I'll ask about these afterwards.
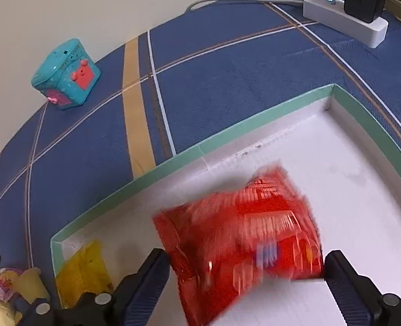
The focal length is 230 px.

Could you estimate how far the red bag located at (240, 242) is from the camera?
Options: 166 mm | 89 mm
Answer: 89 mm
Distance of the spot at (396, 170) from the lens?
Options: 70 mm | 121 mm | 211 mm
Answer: 121 mm
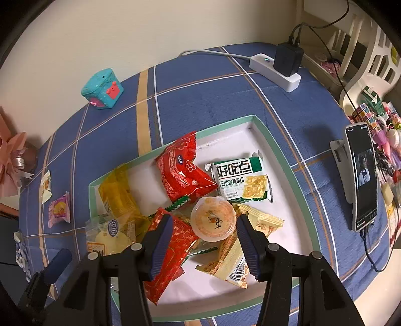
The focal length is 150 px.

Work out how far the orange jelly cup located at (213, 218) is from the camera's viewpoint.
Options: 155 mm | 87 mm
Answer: 155 mm
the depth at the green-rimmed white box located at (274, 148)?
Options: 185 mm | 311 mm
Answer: 185 mm
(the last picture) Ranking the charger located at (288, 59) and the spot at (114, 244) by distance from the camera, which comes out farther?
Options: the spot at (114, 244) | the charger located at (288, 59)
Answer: the charger located at (288, 59)
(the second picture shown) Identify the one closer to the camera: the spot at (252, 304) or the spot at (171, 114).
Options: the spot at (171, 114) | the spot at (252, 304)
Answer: the spot at (252, 304)
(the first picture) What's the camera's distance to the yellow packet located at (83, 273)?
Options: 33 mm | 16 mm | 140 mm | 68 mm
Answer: 140 mm
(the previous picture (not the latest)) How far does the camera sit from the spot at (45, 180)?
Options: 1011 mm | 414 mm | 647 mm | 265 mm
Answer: 265 mm
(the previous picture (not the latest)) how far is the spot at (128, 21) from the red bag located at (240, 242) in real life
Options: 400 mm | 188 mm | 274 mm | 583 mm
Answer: 400 mm
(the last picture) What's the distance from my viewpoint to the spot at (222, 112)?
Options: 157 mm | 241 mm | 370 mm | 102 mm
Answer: 241 mm
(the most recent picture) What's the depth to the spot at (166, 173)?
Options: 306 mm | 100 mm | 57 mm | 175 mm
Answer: 175 mm
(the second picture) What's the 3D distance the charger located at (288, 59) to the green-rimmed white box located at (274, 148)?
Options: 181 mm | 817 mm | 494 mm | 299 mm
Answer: 181 mm
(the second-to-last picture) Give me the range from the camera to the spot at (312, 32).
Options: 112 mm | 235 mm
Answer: 235 mm
